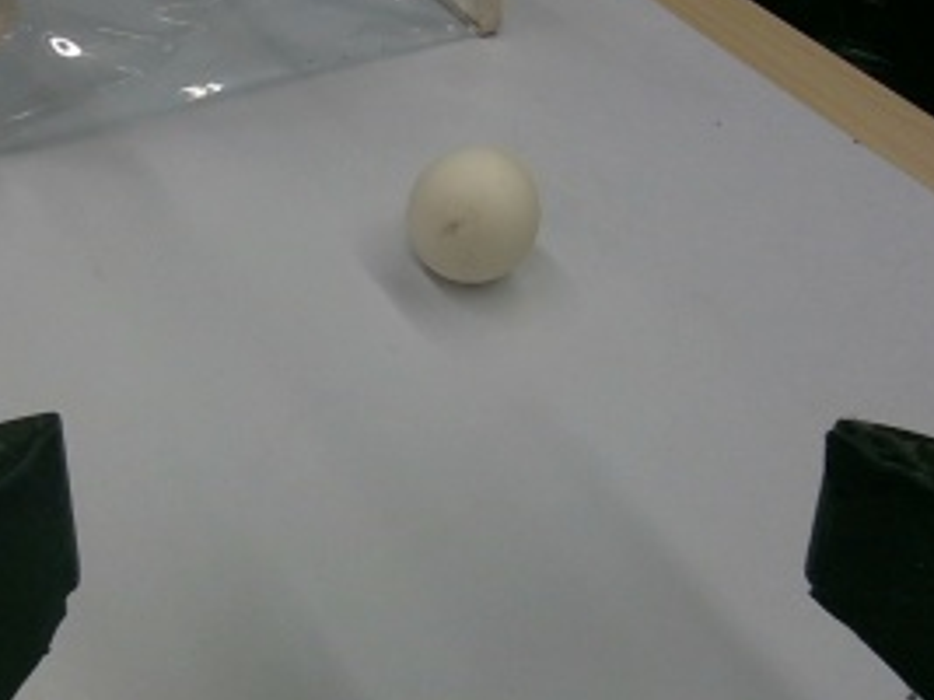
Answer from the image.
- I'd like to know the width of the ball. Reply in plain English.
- From the image, the width of the ball is estimated at 0.038 m.
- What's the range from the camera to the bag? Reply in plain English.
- From the viewpoint of this photo, the bag is 0.301 m away.
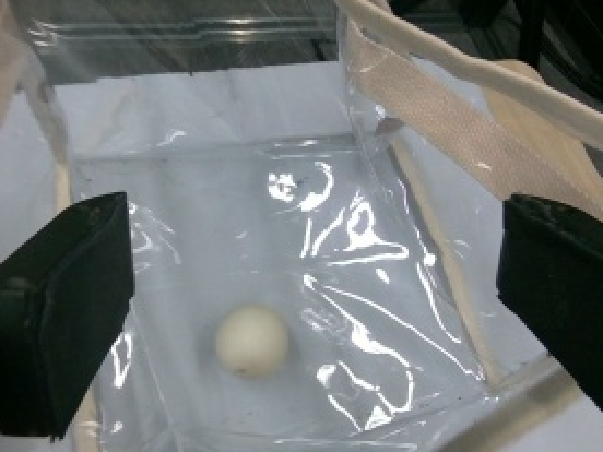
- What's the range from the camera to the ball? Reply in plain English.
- From the viewpoint of this photo, the ball is 0.281 m away.
